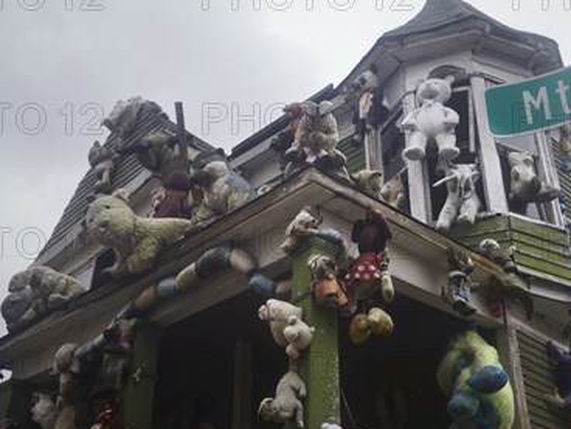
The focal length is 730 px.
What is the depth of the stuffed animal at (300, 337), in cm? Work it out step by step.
Edges: (294, 315), (294, 359)
Physical span ≈ 33.6 cm
Span in pixels = 359 - 315 = 44 px
Depth = focal length · physical span / span in pixels = 730 · 33.6 / 44 = 557.5 cm
